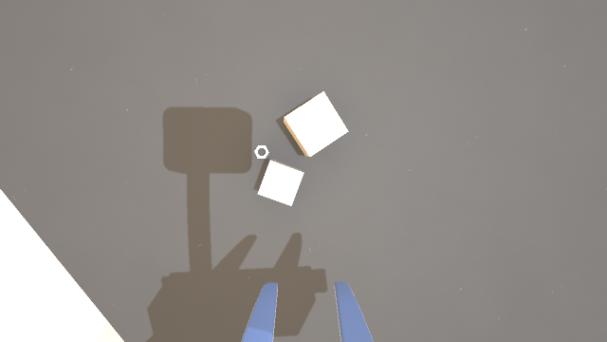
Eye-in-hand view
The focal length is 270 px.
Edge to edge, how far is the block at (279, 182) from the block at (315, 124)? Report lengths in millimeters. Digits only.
12
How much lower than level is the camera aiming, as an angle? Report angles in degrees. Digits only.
83
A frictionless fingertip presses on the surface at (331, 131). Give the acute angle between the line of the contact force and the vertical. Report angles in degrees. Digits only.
0
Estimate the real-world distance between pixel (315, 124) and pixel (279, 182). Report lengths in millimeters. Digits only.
47
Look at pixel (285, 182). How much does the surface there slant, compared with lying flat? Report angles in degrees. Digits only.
0
